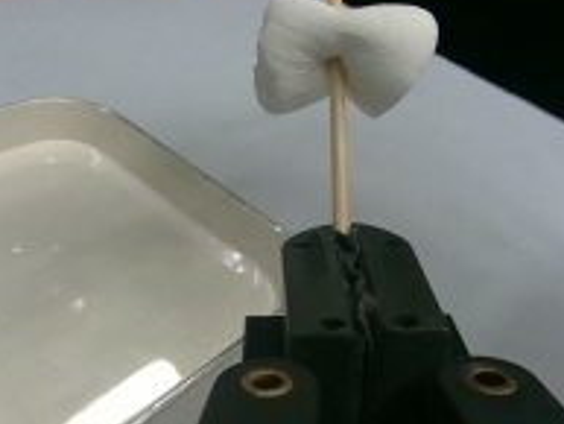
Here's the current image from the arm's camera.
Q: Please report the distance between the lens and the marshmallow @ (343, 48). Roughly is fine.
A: 6 inches
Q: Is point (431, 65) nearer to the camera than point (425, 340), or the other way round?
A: Point (425, 340)
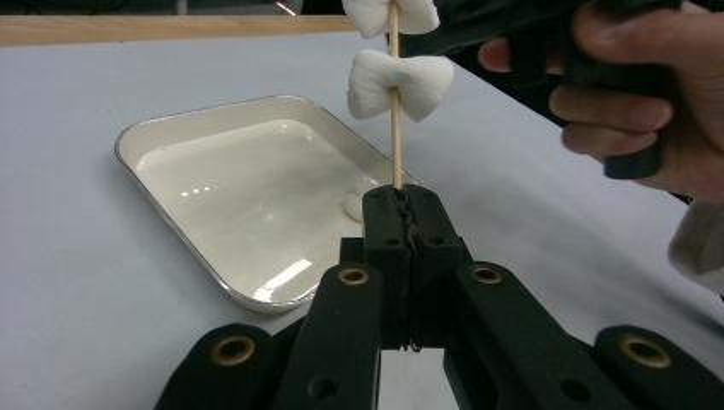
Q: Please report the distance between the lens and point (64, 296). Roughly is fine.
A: 6 inches
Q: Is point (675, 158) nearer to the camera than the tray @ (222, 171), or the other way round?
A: Point (675, 158)
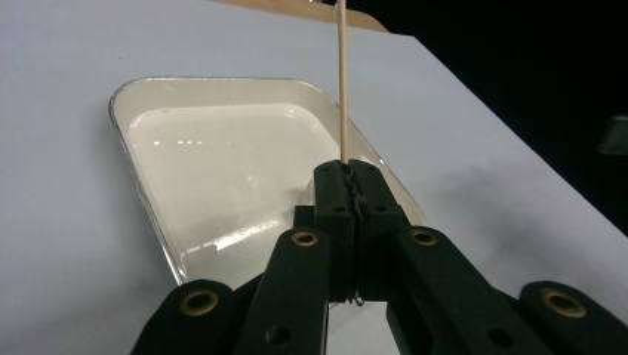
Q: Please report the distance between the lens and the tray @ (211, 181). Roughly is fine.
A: 7 inches
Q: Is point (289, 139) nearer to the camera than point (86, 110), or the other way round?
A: Point (86, 110)
